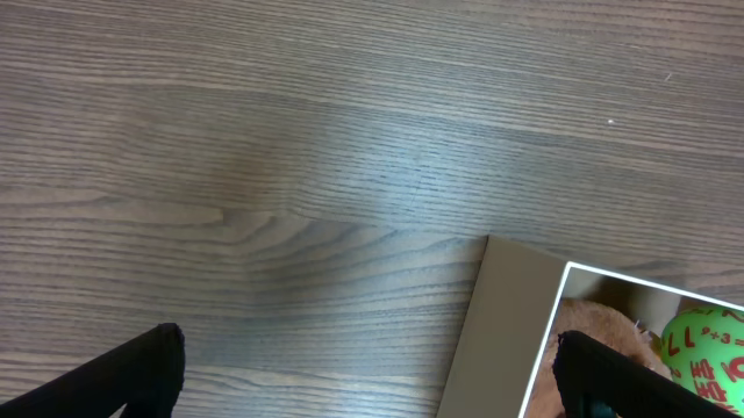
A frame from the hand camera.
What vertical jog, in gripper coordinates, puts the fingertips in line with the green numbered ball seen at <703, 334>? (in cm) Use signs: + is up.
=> -9.7
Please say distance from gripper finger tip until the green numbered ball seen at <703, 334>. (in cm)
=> 24.6
